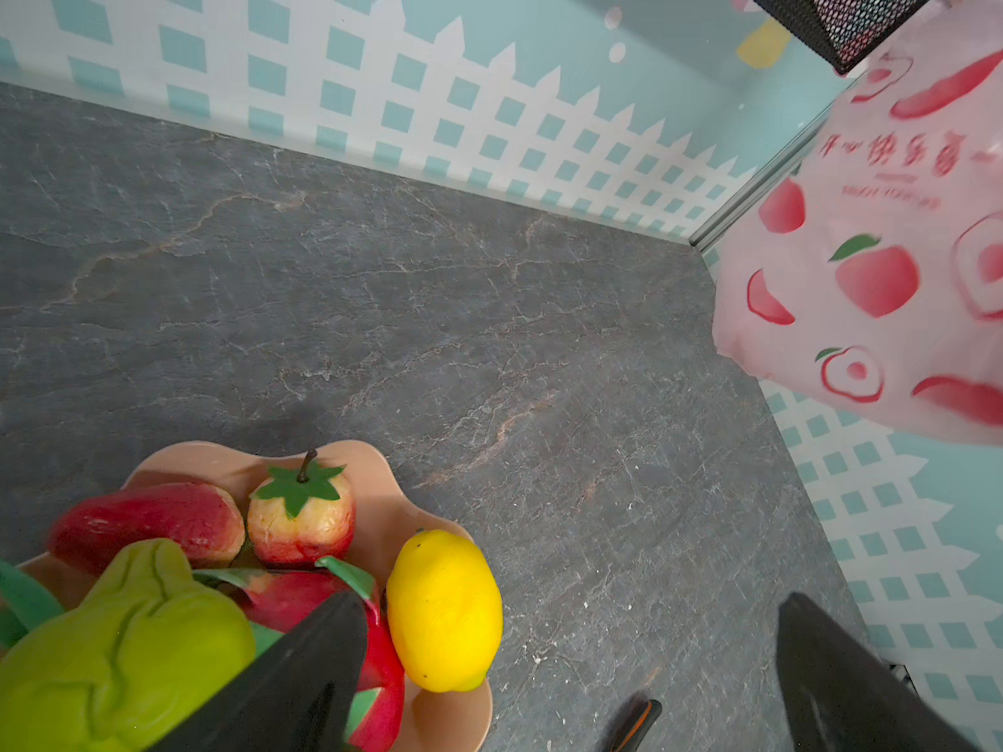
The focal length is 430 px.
Q1. In a copy of this image mirrored top-to-bottom, is the red fruit near (191, 513) to the left or right of the lemon?
A1. left

Q2. If a tracker's offset is estimated x minus true x (rightward positive), and it put the estimate on the red fruit near (191, 513) when the truth was the lemon, is the offset positive or negative?
A2. negative

